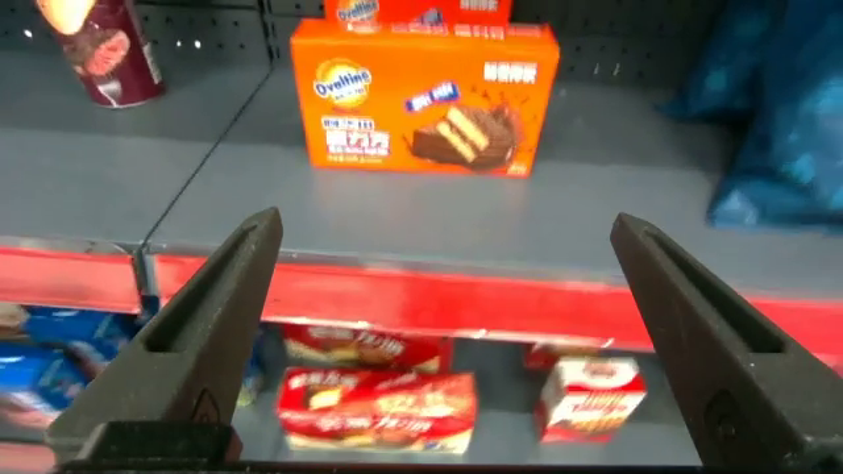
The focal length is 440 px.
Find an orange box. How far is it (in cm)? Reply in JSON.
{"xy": [426, 96], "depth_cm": 31.1}
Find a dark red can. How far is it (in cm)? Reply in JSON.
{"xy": [107, 46], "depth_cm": 37.2}
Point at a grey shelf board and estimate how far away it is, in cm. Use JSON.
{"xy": [630, 162], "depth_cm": 37.7}
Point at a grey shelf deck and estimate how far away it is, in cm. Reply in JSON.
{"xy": [651, 443], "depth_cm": 58.2}
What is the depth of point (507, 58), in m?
0.29
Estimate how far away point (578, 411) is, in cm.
52.2
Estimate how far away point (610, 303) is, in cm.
27.3
